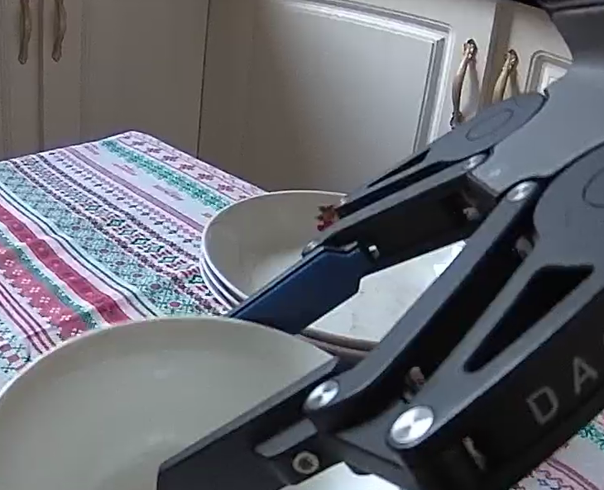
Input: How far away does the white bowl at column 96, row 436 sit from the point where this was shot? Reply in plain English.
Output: Roughly 168 millimeters from the viewpoint.
